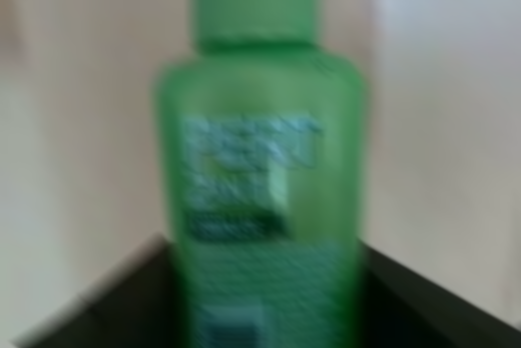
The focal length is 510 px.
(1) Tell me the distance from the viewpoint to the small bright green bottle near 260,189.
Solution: 3.1 in
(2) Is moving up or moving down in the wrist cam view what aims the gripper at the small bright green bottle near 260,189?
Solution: up
